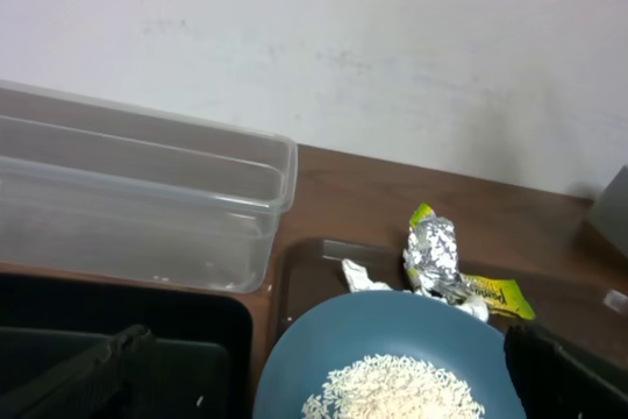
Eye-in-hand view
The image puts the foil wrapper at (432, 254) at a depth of 0.367 m.
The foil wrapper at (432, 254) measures 0.053 m across.
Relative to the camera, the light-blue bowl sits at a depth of 0.286 m.
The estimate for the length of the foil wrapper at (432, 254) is 0.090 m.
